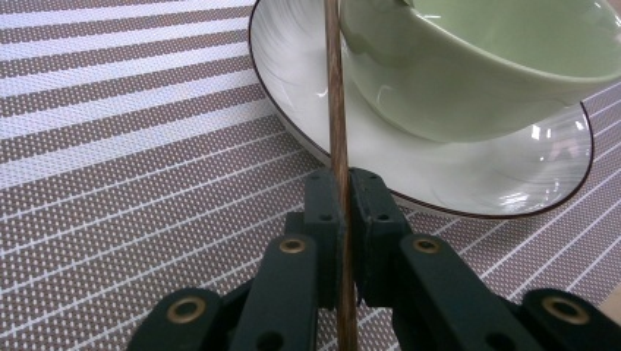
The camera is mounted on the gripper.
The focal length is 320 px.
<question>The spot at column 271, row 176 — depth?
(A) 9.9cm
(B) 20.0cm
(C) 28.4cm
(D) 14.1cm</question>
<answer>(D)</answer>
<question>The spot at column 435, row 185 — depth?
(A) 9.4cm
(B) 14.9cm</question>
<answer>(B)</answer>
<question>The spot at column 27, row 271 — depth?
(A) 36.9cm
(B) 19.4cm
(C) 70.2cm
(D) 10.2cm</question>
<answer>(D)</answer>
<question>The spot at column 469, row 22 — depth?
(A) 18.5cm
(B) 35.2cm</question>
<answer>(A)</answer>
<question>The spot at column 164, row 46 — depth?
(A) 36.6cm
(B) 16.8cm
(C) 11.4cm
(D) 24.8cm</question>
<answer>(B)</answer>
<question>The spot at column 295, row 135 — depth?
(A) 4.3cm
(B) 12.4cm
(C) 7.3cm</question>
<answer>(B)</answer>
